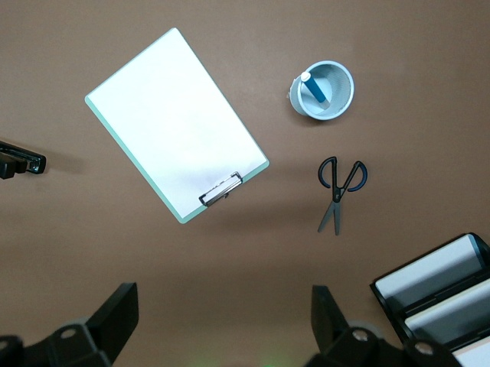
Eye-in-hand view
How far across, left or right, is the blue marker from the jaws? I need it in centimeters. right: 10.5
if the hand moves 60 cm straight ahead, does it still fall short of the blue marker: No.
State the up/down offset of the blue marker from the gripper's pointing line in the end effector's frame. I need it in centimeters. up: 18.4
